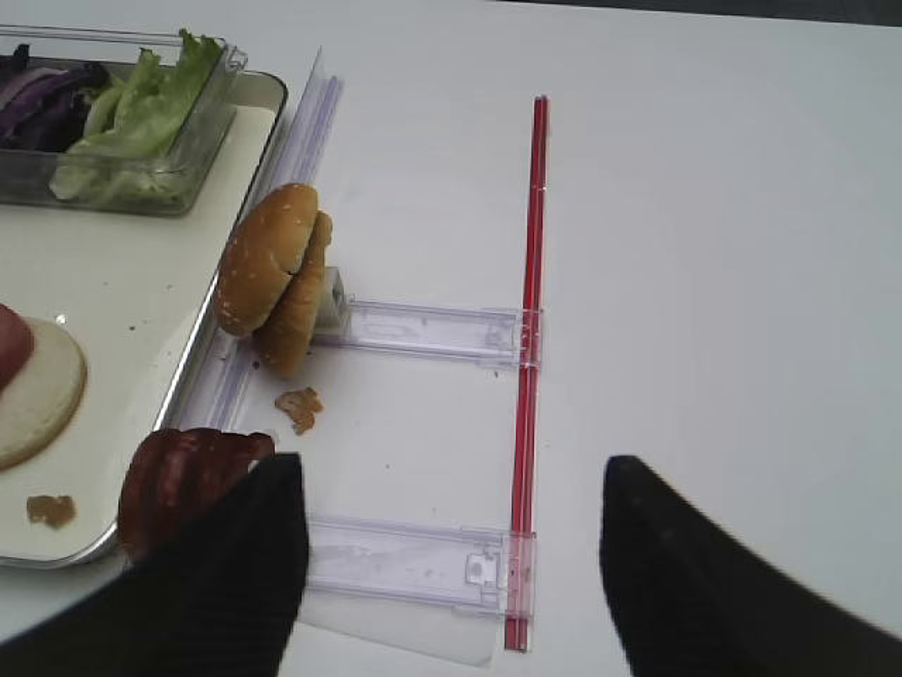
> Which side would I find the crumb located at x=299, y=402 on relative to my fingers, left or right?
left
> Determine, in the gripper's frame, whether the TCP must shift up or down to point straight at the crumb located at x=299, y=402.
down
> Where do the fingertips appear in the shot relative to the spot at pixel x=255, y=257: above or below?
below
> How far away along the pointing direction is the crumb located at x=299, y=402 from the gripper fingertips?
23.3 centimeters
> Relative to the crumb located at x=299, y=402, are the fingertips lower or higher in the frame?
lower
